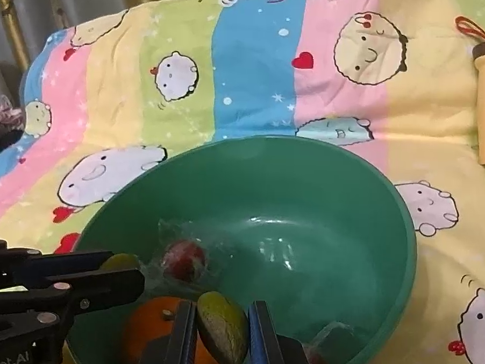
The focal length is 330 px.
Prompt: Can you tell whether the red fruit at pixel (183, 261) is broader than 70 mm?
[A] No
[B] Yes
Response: A

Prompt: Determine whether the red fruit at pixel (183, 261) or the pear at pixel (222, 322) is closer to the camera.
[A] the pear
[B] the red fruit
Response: A

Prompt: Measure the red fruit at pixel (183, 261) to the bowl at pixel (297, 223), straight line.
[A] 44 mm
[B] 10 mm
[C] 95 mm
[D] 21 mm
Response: C

